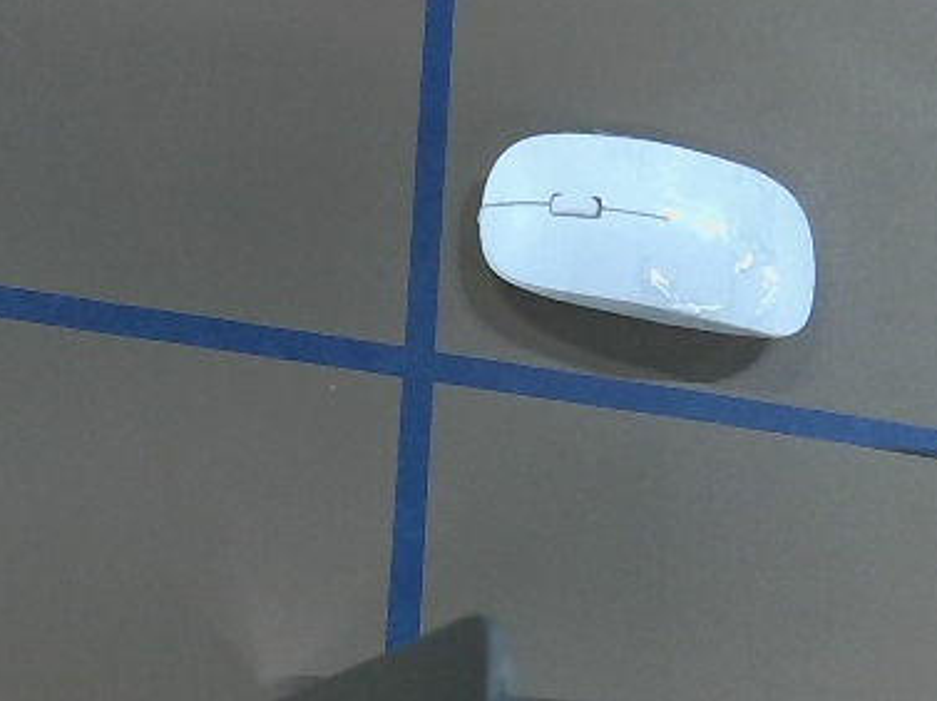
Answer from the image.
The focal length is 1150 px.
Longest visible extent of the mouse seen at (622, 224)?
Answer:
Around 111 mm
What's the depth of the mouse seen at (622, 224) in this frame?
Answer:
Around 359 mm
